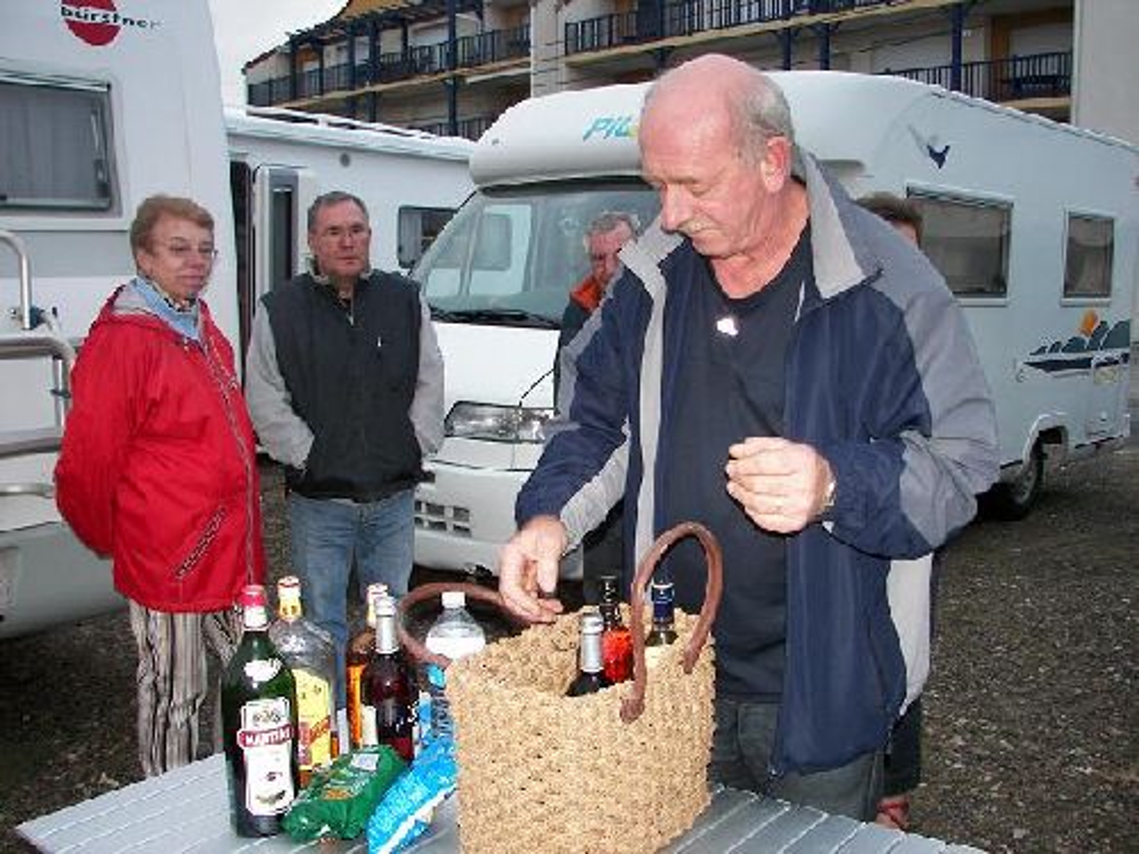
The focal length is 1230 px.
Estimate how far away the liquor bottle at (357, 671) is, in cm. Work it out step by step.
Edge pixels: (380, 583), (351, 745)
True span: about 30.9 cm
Span in pixels = sqrt((380 - 351)^2 + (745 - 583)^2) = 165 px
Distance from the camera = focal length * true span / span in pixels = 1230 * 30.9 / 165 = 230.3 cm
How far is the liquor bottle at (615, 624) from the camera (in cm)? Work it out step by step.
Edge pixels: (611, 575), (620, 683)
True span: about 18.9 cm
Span in pixels = sqrt((620 - 611)^2 + (683 - 575)^2) = 108 px
Distance from the camera = focal length * true span / span in pixels = 1230 * 18.9 / 108 = 215.2 cm
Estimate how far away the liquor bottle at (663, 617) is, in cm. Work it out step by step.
Edge pixels: (666, 580), (660, 646)
True span: about 11.4 cm
Span in pixels = sqrt((666 - 660)^2 + (646 - 580)^2) = 66 px
Distance from the camera = focal length * true span / span in pixels = 1230 * 11.4 / 66 = 212.5 cm
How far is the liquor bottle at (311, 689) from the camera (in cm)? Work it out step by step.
Edge pixels: (287, 575), (326, 767)
True span: about 36.6 cm
Span in pixels = sqrt((326 - 287)^2 + (767 - 575)^2) = 196 px
Distance from the camera = focal length * true span / span in pixels = 1230 * 36.6 / 196 = 229.7 cm
